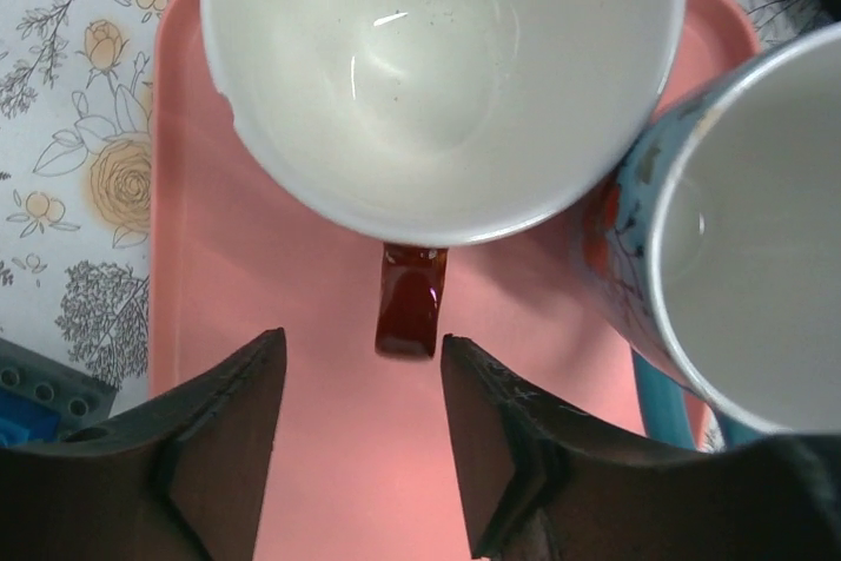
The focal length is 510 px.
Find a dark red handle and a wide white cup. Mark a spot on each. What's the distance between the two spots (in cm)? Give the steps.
Dark red handle: pixel (411, 304), depth ≈ 14.0 cm
Wide white cup: pixel (434, 101), depth ≈ 17.3 cm
Gap across the image ≈ 6.9 cm
Depth gap = 17.3 − 14.0 = 3.3 cm
Distance = √(gap across the image² + depth gap²) = √(6.9² + 3.3²) = 7.6 cm
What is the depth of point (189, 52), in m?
0.199
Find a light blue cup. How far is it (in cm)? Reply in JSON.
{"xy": [763, 231], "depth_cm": 15.6}
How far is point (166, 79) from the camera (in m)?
0.199
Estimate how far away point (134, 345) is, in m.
0.219
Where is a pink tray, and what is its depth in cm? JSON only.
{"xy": [269, 290], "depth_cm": 20.9}
